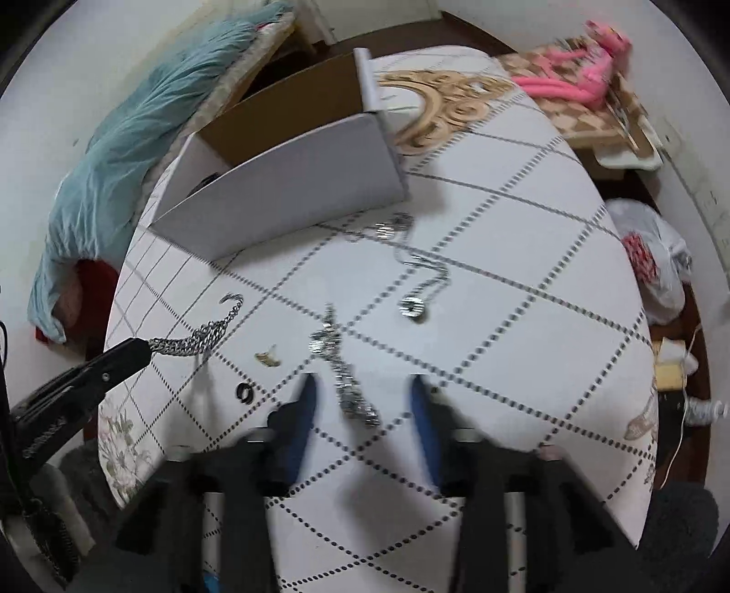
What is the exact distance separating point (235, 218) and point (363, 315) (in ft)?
0.363

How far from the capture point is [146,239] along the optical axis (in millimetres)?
308

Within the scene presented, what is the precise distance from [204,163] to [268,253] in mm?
131

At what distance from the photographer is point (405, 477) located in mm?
120

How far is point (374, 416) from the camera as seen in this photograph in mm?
136

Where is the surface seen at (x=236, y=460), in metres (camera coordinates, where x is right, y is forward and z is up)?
(-0.037, 0.068, -0.044)

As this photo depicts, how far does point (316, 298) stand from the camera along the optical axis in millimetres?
170

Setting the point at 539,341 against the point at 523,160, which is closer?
the point at 539,341

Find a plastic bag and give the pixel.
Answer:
(652,255)

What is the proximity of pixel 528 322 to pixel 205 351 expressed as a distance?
0.216m

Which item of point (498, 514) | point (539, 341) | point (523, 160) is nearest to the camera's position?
point (498, 514)

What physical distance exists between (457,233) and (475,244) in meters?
0.012

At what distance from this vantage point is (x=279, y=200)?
161 millimetres

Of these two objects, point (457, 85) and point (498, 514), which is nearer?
point (498, 514)

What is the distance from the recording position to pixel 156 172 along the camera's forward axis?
41.0 cm

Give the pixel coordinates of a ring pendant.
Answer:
(413,307)

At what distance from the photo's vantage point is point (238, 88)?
626 millimetres

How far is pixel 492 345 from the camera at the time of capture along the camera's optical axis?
12.7 cm

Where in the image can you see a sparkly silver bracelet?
(340, 365)

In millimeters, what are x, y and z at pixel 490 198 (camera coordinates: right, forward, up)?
(78, 151, 68)
